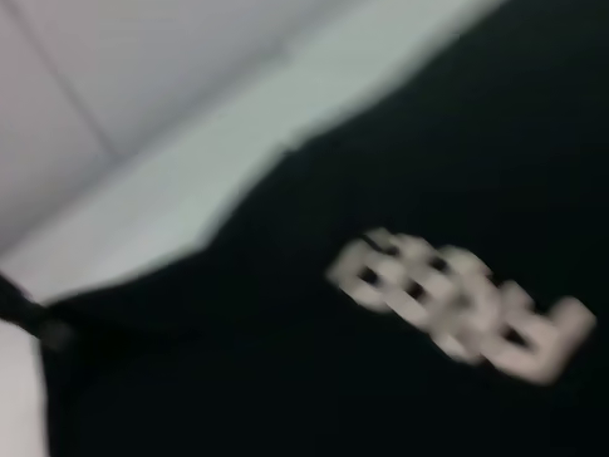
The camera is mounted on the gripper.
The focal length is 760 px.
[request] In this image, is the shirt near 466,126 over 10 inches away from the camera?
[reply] yes
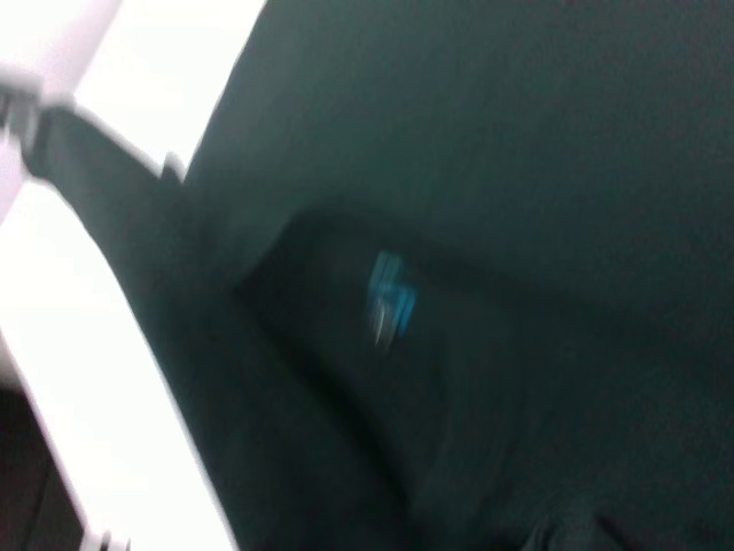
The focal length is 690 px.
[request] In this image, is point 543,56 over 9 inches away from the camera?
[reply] yes
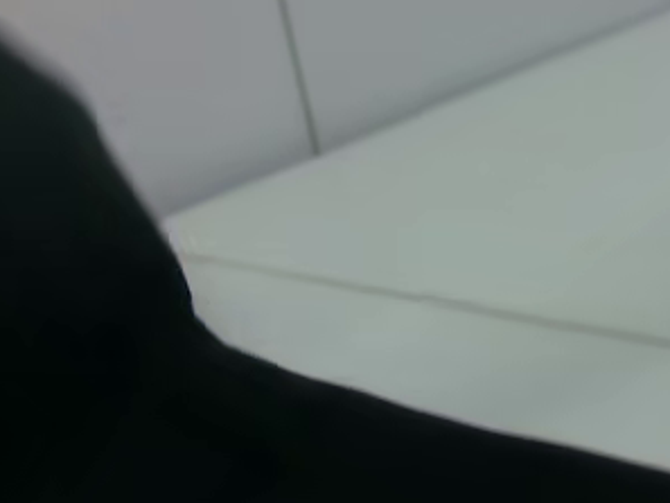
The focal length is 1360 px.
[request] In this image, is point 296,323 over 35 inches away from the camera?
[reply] no
